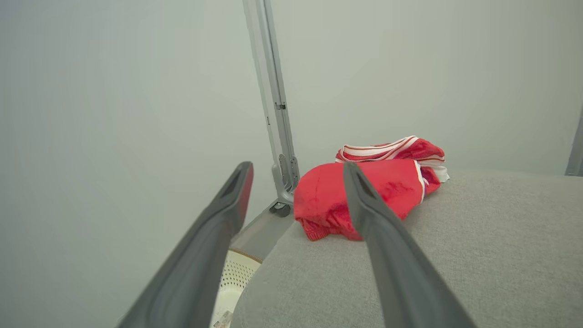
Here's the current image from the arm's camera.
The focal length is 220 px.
the point at x=90, y=223 depth value (m) = 0.443
the point at x=470, y=13 z distance from camera (m) = 0.568
the point at x=90, y=223 / the point at x=65, y=311 distance (m) = 0.189
estimated depth of the point at x=81, y=138 (m) = 0.419
the point at x=95, y=157 range from camera (m) = 0.440
